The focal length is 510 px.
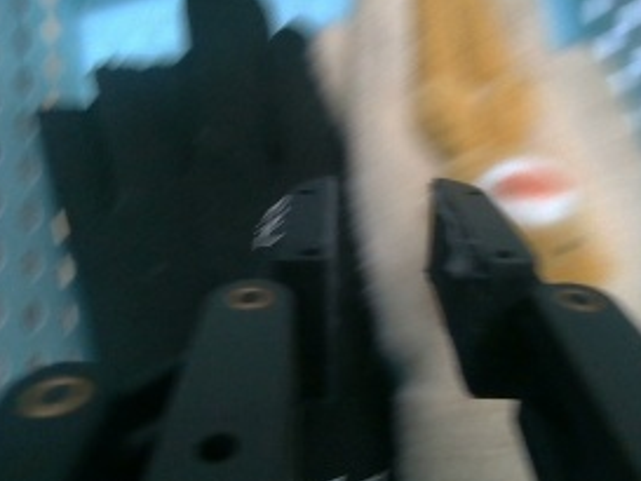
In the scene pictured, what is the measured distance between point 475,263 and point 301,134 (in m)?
0.09

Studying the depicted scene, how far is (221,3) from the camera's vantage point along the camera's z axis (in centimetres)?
17.3

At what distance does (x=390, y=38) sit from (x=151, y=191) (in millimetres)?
92

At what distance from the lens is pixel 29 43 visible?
0.577 feet

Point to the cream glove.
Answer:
(513, 177)

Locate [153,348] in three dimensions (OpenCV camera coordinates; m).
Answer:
(-0.046, 0.030, 0.143)

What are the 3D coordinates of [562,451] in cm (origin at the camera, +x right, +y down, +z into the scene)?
(3.1, 2.7, 6.4)

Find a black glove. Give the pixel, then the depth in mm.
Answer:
(172,165), 158 mm

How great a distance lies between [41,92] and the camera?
177mm

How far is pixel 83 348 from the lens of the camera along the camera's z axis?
17.2cm

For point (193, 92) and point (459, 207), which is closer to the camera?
point (459, 207)

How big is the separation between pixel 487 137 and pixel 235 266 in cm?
8.5

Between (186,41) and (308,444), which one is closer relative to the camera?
(308,444)

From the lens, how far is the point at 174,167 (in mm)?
158

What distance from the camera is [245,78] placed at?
16.4 centimetres

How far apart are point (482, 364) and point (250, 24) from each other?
0.452ft

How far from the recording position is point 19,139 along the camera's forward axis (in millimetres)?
162

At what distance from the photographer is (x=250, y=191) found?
0.510ft
